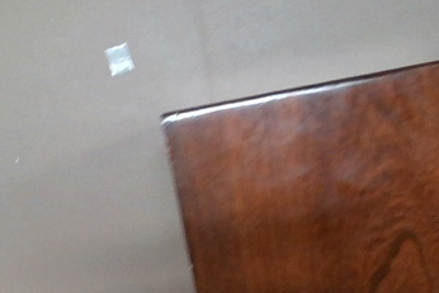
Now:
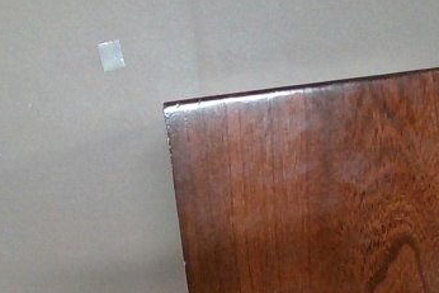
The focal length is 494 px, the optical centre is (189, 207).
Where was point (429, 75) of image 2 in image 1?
[424, 70]
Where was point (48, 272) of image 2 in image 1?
[71, 271]
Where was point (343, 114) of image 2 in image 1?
[339, 114]
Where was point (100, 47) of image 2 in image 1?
[108, 52]
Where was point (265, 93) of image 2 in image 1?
[260, 98]
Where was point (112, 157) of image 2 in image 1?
[125, 159]
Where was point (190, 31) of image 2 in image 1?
[195, 30]
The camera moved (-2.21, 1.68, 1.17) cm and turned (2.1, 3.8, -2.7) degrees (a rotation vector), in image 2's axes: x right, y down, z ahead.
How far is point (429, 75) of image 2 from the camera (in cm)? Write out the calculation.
Match in image 1: (424, 70)
Lens distortion: small
Corrected for the turn = (424, 70) rotated by (-2.1, -3.8, 2.7) degrees = (389, 103)
Parallax in x = 389 - 429 = -40 px
Pixels from centre = 389 - 189 = 200 px
Depth = (focal length * move right - pixels from centre * move ahead) / parallax = (494 * (-2.21) - 200 * 1.17) / (-40) = (-1091.74 - 234) / (-40) = -1325.74 / (-40) = 33.1 cm
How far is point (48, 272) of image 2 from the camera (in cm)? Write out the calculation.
Match in image 1: (71, 271)
Lens distortion: small
Corrected for the turn = (71, 271) rotated by (-2.1, -3.8, 2.7) degrees = (32, 284)
Parallax in x = 32 - 48 = -16 px
Pixels from centre = 32 - 189 = -157 px
Depth = (focal length * move right - pixels from centre * move ahead) / parallax = (494 * (-2.21) - (-157) * 1.17) / (-16) = (-1091.74 - (-183.69)) / (-16) = -908.05 / (-16) = 56.8 cm
